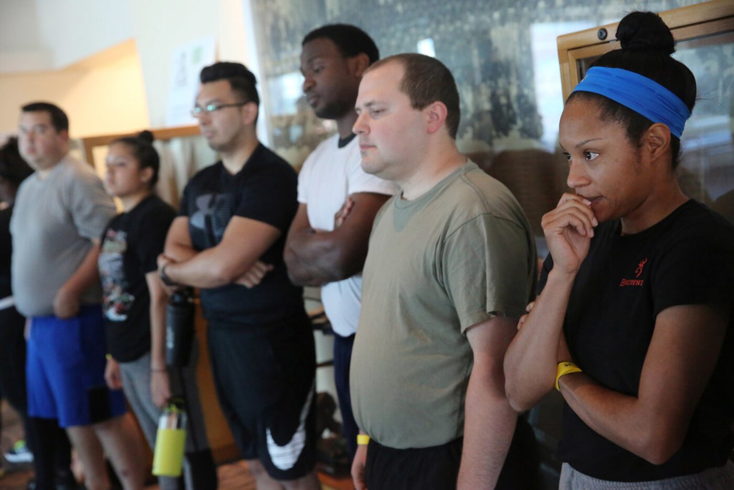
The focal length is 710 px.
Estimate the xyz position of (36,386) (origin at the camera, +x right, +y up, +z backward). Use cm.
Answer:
(-151, -65, -326)

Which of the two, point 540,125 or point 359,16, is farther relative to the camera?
point 359,16

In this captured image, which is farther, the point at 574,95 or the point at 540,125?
the point at 540,125

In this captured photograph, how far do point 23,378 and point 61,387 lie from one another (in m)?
0.55

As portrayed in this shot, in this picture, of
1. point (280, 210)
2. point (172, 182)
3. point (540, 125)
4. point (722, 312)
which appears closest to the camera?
point (722, 312)

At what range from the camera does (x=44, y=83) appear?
271 inches

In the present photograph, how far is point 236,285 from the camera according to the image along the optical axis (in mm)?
2324

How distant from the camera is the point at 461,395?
150 centimetres

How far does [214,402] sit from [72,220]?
42.5 inches

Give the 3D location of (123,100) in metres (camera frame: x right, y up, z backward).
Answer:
(-2.46, 1.45, -7.20)

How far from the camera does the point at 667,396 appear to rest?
1027mm

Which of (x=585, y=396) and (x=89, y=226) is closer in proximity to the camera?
(x=585, y=396)

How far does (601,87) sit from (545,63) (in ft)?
2.61

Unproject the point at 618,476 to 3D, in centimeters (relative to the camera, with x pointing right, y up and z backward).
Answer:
(40, -37, -113)

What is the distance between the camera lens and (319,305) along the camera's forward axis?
3.32 metres

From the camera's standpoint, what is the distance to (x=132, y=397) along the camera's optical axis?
115 inches

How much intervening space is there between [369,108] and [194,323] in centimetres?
137

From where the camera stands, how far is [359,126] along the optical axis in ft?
5.34

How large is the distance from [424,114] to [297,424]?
1211 millimetres

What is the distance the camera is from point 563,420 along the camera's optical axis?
1267 millimetres

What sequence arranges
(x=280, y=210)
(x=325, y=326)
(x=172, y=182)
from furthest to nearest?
(x=172, y=182) > (x=325, y=326) > (x=280, y=210)

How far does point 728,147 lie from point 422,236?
0.66 m

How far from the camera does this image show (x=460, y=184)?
150cm
